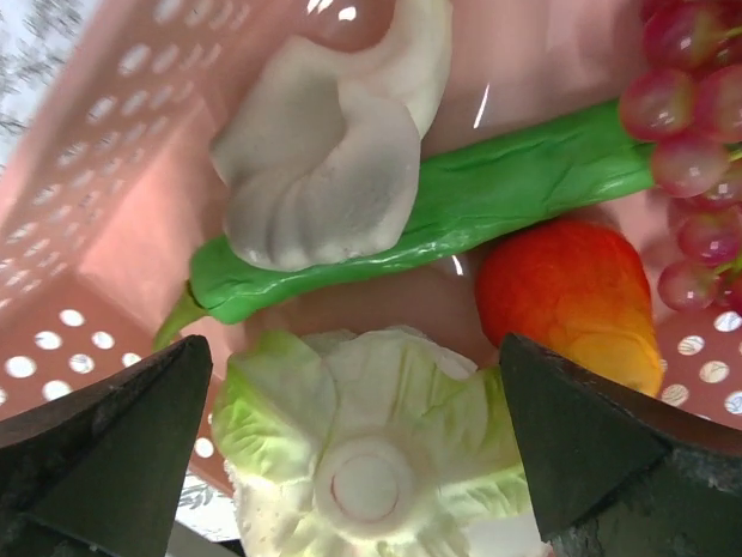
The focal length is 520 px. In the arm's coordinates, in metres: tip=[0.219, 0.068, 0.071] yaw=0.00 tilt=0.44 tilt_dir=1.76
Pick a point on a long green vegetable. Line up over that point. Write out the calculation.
Long green vegetable: pixel (565, 164)
Where the gripper would land: (364, 289)
Offset right in the picture ≈ 0.063 m
Offset up in the picture ≈ 0.045 m
Picture right, in the arm's axes = (cos(yaw), sin(yaw)) = (cos(0.00), sin(0.00)) = (1.000, 0.000)
Picture up, in the arm's axes = (-sin(yaw), cos(yaw)) = (0.000, 1.000)
Move = offset right × picture right + offset up × picture up = 0.063 × (1.000, 0.000) + 0.045 × (0.000, 1.000) = (0.063, 0.045) m
Target = tip + move = (0.219, 0.068) + (0.063, 0.045) = (0.282, 0.113) m
Distance to move = √(0.063² + 0.045²) = 0.077 m
Lined up already (within 0.02 m)? 0.077 ≥ 0.02, so no
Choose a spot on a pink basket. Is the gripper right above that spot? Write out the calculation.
Pink basket: pixel (58, 292)
Where the gripper would land: (364, 289)
Offset right in the picture ≈ -0.121 m
Offset up in the picture ≈ -0.008 m
Picture right, in the arm's axes = (cos(yaw), sin(yaw)) = (cos(0.00), sin(0.00)) = (1.000, 0.000)
Picture up, in the arm's axes = (-sin(yaw), cos(yaw)) = (0.000, 1.000)
Move = offset right × picture right + offset up × picture up = -0.121 × (1.000, 0.000) + (-0.008) × (0.000, 1.000) = (-0.121, -0.008) m
Target = tip + move = (0.219, 0.068) + (-0.121, -0.008) = (0.098, 0.060) m
Distance to move = √((-0.121)² + (-0.008)²) = 0.121 m
Lined up (within 0.02 m)? 0.121 ≥ 0.02, so no
